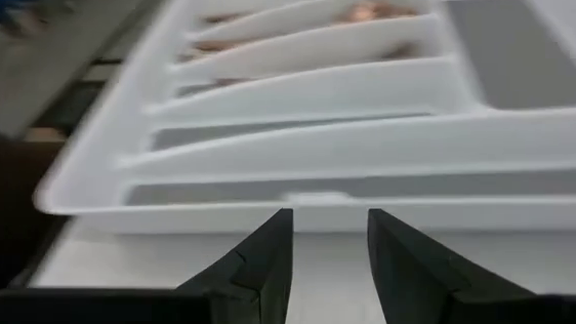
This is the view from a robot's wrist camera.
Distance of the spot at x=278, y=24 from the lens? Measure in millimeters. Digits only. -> 334
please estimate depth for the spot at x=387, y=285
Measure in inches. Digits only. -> 3.4
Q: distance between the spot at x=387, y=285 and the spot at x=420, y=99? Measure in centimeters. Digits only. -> 19.3
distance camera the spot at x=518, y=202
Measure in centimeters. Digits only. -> 15.0
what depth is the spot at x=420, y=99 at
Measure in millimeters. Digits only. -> 246
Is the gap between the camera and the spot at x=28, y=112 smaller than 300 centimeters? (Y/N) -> Y
